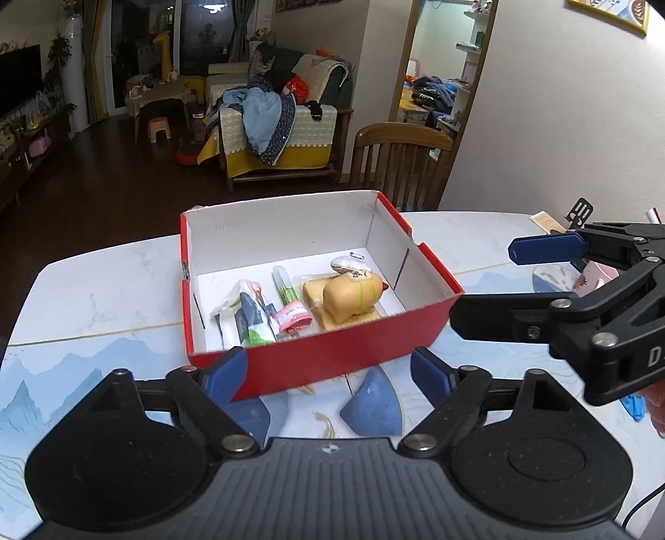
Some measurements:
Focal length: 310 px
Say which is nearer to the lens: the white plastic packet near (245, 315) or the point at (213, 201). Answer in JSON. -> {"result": "white plastic packet near (245, 315)"}
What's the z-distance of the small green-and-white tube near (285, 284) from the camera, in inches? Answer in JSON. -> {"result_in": 16.0}
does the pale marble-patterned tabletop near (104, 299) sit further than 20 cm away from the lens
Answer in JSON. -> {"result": true}
